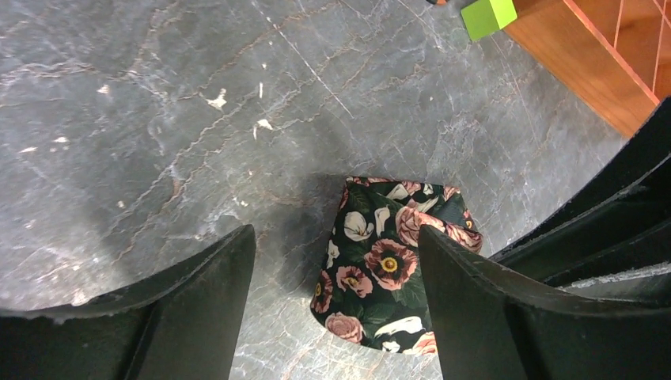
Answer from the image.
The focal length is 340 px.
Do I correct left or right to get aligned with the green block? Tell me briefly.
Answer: Compared with the jaws, the green block is off to the right.
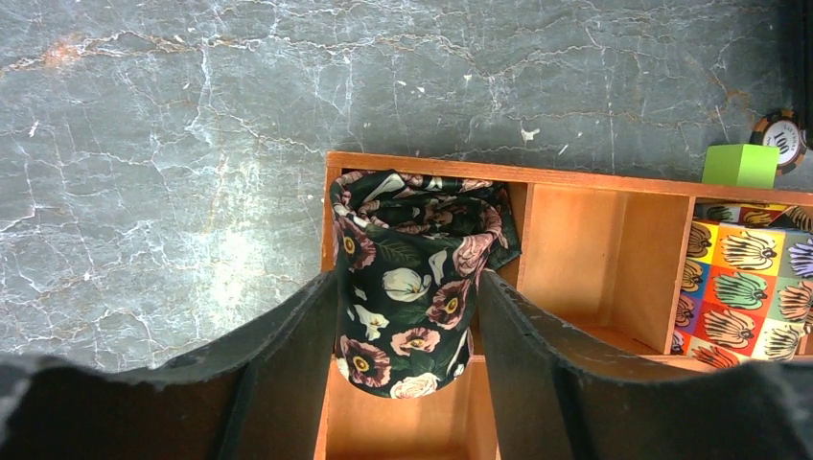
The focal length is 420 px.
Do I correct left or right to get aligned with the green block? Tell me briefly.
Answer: Compared with the jaws, the green block is off to the right.
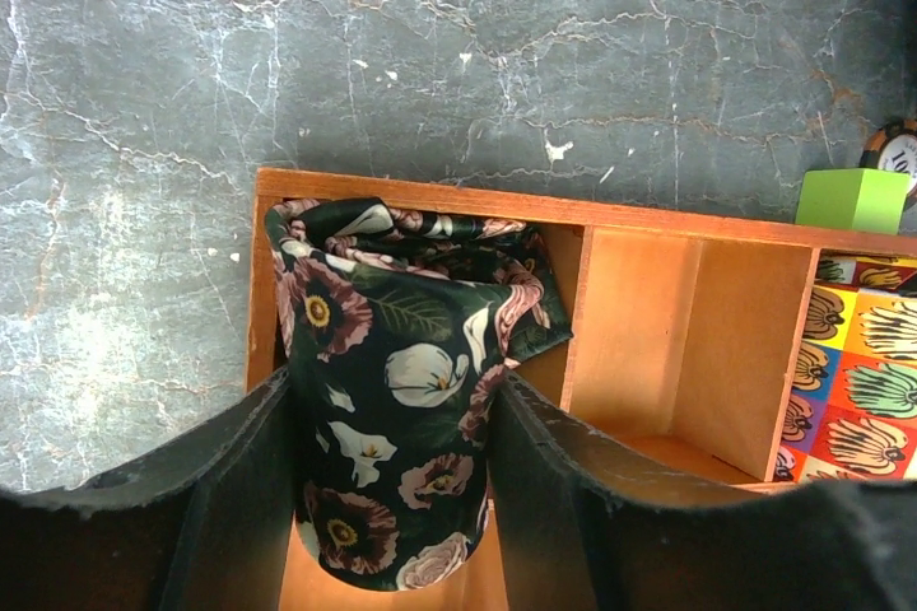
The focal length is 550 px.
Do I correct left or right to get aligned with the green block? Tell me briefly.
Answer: Compared with the jaws, the green block is off to the right.
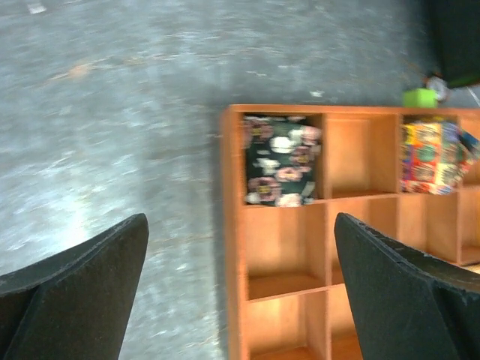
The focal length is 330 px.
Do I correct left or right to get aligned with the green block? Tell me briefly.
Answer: Compared with the jaws, the green block is off to the right.
